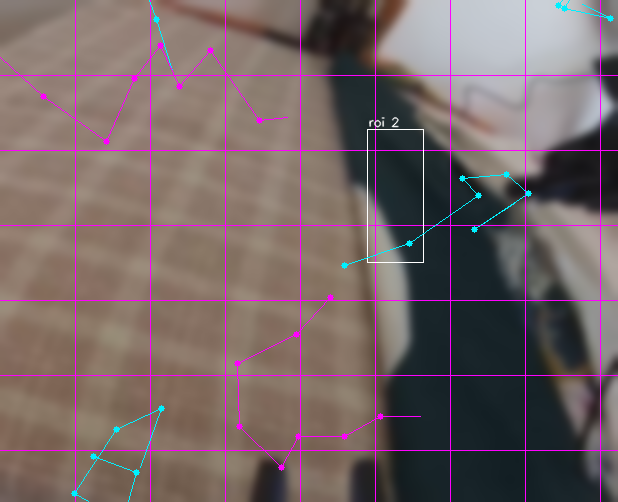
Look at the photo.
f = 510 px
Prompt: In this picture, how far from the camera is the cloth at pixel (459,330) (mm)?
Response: 254 mm

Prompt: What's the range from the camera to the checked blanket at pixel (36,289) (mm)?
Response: 183 mm

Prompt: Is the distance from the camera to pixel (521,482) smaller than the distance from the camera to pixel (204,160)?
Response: Yes

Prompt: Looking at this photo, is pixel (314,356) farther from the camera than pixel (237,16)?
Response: No

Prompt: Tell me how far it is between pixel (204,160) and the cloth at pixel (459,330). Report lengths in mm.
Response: 176 mm

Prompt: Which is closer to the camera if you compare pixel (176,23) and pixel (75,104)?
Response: Pixel (75,104)

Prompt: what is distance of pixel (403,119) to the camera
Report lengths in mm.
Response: 499 mm

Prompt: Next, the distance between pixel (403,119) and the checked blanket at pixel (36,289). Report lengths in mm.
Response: 403 mm

